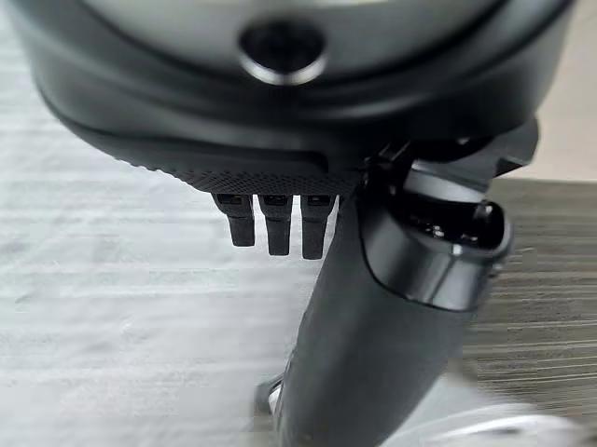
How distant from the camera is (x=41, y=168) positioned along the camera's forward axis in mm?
609

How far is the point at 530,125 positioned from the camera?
0.214ft

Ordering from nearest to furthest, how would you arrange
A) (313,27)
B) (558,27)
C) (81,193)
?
(313,27)
(558,27)
(81,193)

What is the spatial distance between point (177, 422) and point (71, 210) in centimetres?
49.9

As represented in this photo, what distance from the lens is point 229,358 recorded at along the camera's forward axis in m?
0.596

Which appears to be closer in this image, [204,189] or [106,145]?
[106,145]

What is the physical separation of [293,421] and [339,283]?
5.6 centimetres

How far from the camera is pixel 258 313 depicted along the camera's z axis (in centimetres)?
61.4

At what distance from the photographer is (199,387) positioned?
584 mm

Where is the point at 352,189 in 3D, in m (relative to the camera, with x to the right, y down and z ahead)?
(0.011, -0.012, 0.076)

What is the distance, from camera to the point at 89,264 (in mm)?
605

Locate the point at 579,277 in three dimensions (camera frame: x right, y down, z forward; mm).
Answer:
(645, 103, 679)

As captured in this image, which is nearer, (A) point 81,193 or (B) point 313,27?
(B) point 313,27

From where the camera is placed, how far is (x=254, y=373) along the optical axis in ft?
1.948

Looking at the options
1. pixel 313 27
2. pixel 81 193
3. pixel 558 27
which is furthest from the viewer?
pixel 81 193

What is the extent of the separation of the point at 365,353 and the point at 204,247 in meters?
0.605

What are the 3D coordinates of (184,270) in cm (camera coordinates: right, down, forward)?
(-27.8, 7.9, 61.6)

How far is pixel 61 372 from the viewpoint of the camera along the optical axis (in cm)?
58.1

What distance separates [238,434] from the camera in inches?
22.95

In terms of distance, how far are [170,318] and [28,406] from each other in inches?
13.27

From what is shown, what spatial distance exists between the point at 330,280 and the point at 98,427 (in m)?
0.767

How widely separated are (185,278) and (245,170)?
61.4 centimetres

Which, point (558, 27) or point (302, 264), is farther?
point (302, 264)
